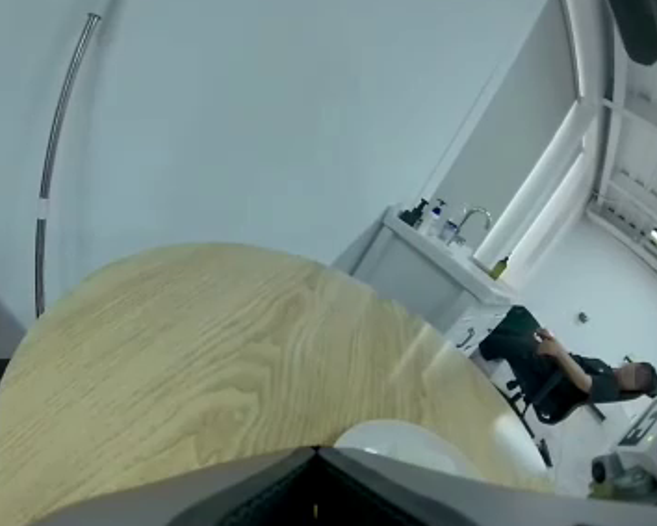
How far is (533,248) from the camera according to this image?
371.0cm

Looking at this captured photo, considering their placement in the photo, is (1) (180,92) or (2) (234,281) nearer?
(2) (234,281)

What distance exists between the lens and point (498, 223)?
2.534 metres

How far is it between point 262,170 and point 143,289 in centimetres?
54.1

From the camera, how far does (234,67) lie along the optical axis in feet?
1.765

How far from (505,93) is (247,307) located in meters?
1.753

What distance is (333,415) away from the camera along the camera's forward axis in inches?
8.37

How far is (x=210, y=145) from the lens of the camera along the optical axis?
0.603m

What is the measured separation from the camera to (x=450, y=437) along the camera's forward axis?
0.246m

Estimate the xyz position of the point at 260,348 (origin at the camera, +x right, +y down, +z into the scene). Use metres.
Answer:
(-0.063, 0.079, 0.248)

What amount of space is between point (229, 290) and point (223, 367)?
0.116m

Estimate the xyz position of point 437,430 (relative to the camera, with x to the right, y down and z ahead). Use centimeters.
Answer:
(11.6, 17.0, 25.0)

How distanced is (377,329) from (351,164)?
62.5cm

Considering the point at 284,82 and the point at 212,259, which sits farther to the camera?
the point at 284,82

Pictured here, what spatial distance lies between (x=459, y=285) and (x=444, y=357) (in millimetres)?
514

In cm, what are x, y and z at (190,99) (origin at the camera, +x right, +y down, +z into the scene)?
(-28.0, -35.1, 52.3)

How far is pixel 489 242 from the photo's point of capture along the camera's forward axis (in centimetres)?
262.9

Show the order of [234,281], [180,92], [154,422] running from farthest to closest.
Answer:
[180,92]
[234,281]
[154,422]

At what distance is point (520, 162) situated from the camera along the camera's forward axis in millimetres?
1933

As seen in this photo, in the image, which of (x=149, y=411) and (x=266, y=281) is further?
(x=266, y=281)

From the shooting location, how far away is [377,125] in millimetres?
836

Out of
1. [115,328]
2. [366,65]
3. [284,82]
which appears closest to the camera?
[115,328]

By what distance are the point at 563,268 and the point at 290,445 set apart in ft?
18.617
